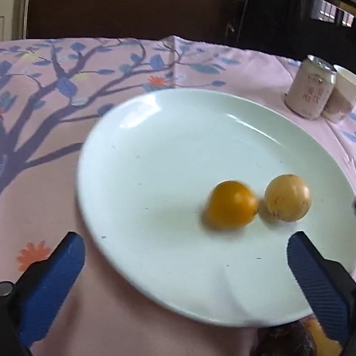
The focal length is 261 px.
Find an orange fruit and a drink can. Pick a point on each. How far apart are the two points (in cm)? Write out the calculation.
Orange fruit: pixel (231, 210), depth ≈ 18.0 cm
Drink can: pixel (311, 93), depth ≈ 35.5 cm
Gap in the image plane ≈ 21.3 cm
Depth gap = 35.5 - 18.0 = 17.5 cm
Total distance = √(gap in the image plane² + depth gap²) = √(21.3² + 17.5²) = 27.6 cm
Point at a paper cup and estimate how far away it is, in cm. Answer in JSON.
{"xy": [348, 93], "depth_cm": 34.9}
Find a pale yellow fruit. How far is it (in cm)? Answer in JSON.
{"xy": [287, 197], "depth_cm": 19.8}
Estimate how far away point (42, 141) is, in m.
0.232
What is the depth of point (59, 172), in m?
0.212
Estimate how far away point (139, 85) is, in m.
0.339
